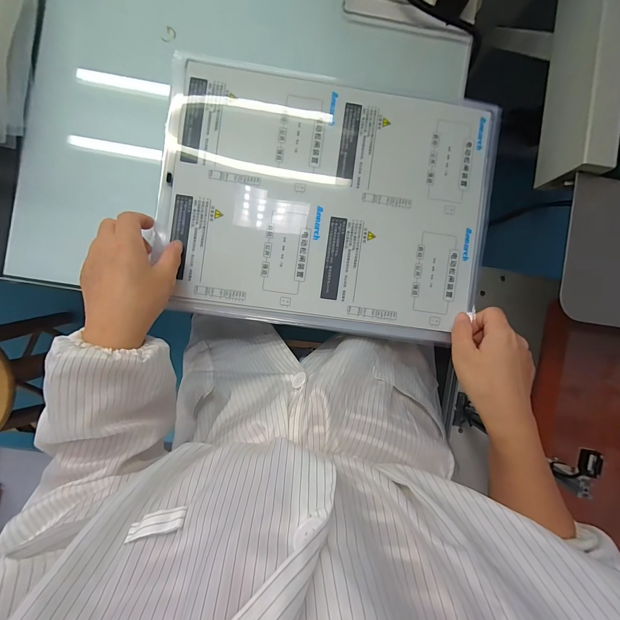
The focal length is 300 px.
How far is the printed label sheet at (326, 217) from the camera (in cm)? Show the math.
Edges: (159, 184), (486, 228)
Physical span ≈ 39.1 cm
Span in the image = √((486 - 159)² + (228 - 184)²) = 330 px
Distance = focal length × physical span / span in the image = 300 × 39.1 / 330 = 35.5 cm
